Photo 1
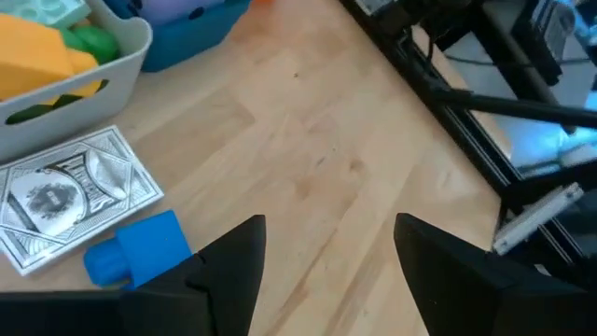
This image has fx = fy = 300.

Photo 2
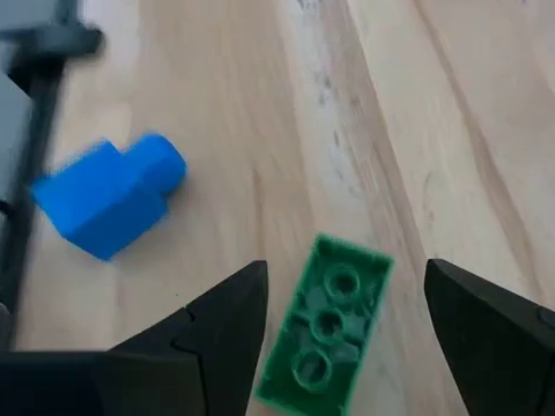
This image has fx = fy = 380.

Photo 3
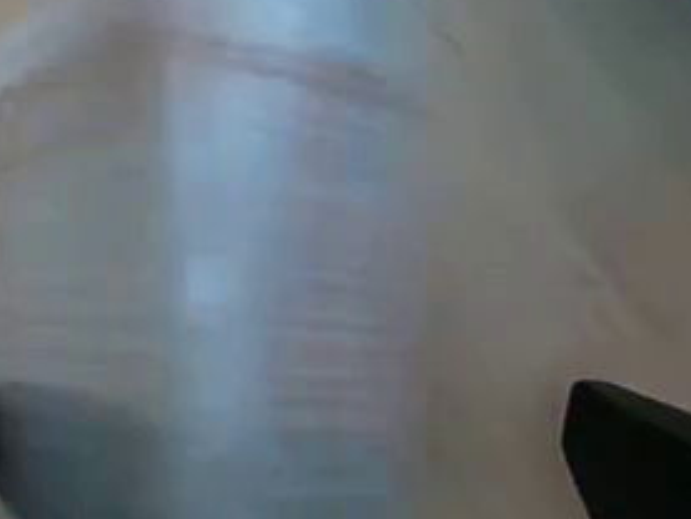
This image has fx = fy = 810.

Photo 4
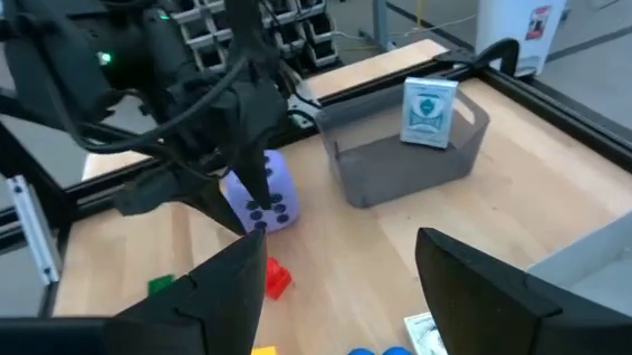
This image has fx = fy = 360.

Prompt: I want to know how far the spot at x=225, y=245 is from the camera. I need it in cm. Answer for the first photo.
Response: 8 centimeters

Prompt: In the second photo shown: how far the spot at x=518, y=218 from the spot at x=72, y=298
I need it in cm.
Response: 21 centimeters

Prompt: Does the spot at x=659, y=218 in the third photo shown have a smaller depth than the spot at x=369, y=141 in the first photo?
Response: yes

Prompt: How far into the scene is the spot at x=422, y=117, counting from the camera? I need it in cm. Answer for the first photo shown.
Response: 49 centimeters

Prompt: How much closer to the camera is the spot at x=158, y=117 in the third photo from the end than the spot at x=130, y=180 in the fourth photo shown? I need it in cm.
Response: 36 centimeters

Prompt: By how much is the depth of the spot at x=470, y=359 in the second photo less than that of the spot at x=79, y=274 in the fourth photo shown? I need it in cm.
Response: 39 centimeters

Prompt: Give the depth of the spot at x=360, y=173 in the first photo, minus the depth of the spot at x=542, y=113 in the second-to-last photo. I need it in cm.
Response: 24 centimeters

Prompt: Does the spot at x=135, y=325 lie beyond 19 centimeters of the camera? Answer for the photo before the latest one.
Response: no

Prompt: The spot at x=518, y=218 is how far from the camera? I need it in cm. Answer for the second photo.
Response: 16 centimeters

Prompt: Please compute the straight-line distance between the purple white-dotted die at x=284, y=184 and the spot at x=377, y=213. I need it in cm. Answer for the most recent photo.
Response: 13 centimeters

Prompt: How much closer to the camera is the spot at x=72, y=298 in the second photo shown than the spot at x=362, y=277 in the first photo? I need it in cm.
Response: 14 centimeters

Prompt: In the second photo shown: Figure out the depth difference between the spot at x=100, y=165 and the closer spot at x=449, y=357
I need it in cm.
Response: 8 centimeters

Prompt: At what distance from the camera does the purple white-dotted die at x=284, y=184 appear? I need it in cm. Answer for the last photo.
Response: 44 centimeters

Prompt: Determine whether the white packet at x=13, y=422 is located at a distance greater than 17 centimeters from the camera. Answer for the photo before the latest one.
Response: no

